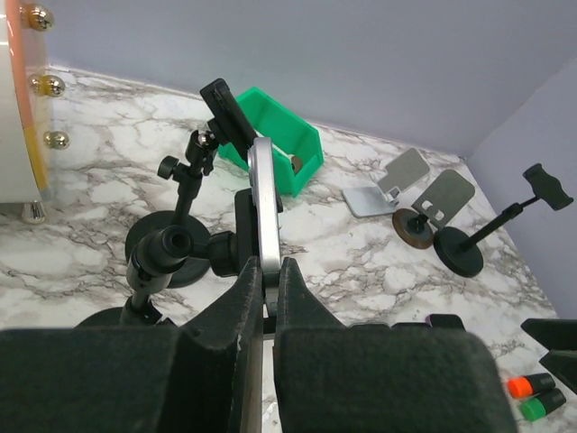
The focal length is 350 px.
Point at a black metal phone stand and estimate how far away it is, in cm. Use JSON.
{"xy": [457, 250], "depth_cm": 68.7}
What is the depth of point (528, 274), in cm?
76.4
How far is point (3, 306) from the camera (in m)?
0.359
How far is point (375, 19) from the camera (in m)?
0.623
